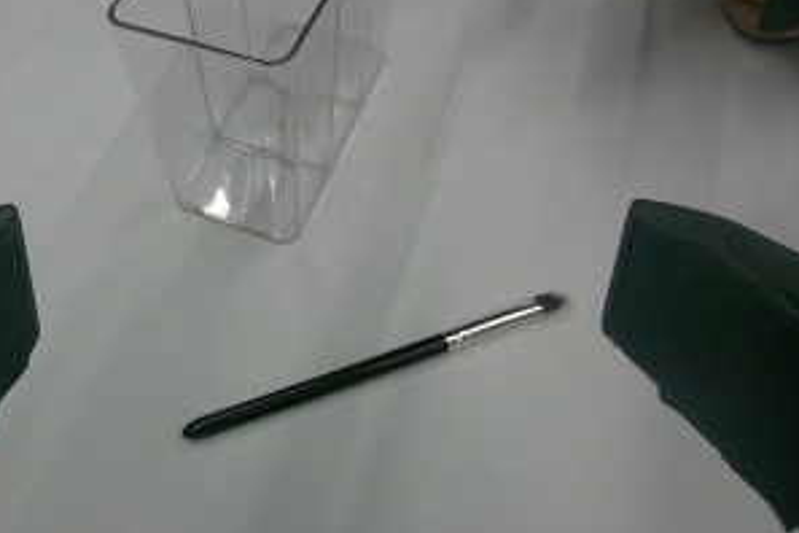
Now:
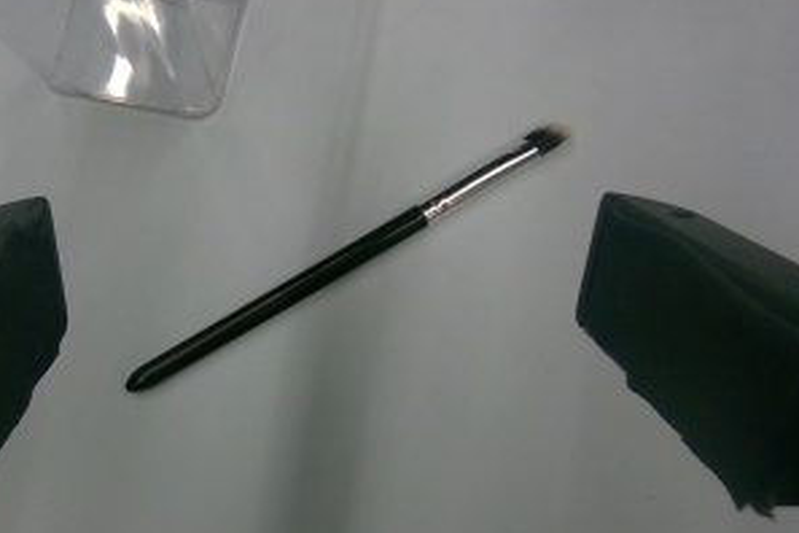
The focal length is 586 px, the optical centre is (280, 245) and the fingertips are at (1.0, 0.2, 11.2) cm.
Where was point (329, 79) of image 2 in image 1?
[385, 234]
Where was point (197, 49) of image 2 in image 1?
[293, 195]
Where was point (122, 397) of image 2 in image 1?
[176, 441]
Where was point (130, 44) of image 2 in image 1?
[241, 185]
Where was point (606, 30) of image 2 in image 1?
[602, 233]
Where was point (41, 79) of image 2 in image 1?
[174, 197]
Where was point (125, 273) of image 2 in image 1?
[200, 345]
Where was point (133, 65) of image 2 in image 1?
[241, 199]
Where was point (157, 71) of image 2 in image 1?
[258, 206]
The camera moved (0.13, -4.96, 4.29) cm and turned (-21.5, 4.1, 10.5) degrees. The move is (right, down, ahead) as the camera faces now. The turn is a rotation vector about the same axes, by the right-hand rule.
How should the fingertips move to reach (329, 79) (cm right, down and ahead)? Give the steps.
Match in image 1: (385, 234)
Lens distortion: small
Without the rotation = (385, 234) rotated by (21.5, -4.1, -10.5) degrees = (324, -13)
Disparity in y = -13 - 79 = -92 px
Pixels from centre = -13 - 245 = -258 px
Depth = (focal length × move down - pixels from centre × move ahead) / disparity = (586 × (-4.96) - (-258) × 4.29) / (-92) = (-2906.56 - (-1106.82)) / (-92) = -1799.74 / (-92) = 19.6 cm
Right of the camera = (x - centre x) × depth / focal length = (329 - 280) × 19.6 / 586 = 1.6 cm
Down from the camera = (y - centre y) × depth / focal length = (79 - 245) × 19.6 / 586 = -5.6 cm
From the fingertips = (right, down, depth) - fingertips = (1.6, -5.6, 19.6) - (1.0, 0.2, 11.2) = (0.6, -5.8, 8.4) cm
Between the fingers? no
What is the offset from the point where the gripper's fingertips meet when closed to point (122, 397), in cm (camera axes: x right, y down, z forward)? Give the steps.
Match in image 1: (176, 441)
Lens distortion: small
Without the rotation = (176, 441) rotated by (21.5, -4.1, -10.5) degrees = (155, 235)
Disparity in y = 235 - 397 = -162 px
Pixels from centre = 235 - 245 = -10 px
Depth = (focal length × move down - pixels from centre × move ahead) / disparity = (586 × (-4.96) - (-10) × 4.29) / (-162) = (-2906.56 - (-42.9)) / (-162) = -2863.66 / (-162) = 17.7 cm
Right of the camera = (x - centre x) × depth / focal length = (122 - 280) × 17.7 / 586 = -4.8 cm
Down from the camera = (y - centre y) × depth / focal length = (397 - 245) × 17.7 / 586 = 4.6 cm
From the fingertips = (right, down, depth) - fingertips = (-4.8, 4.6, 17.7) - (1.0, 0.2, 11.2) = (-5.8, 4.4, 6.5) cm
Between the fingers? no
